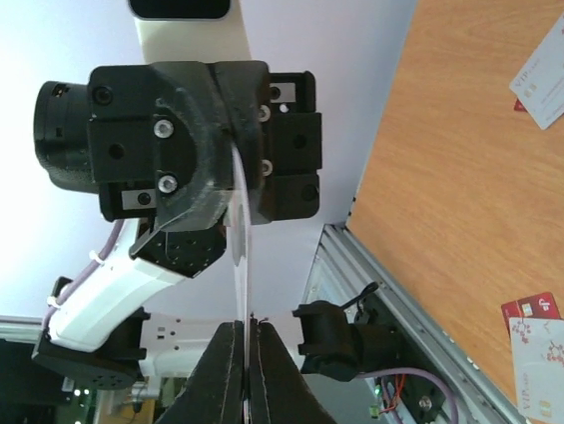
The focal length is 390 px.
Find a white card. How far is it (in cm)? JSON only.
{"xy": [538, 339], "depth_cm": 34.7}
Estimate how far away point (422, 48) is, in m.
0.568
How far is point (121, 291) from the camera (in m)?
0.340
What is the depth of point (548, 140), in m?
0.363
